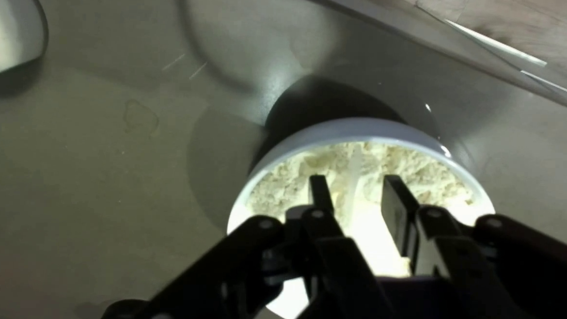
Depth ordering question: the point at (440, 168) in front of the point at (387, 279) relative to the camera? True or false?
false
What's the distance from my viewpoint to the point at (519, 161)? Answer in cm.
approximately 24.8 cm
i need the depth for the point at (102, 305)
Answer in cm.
approximately 38.2 cm
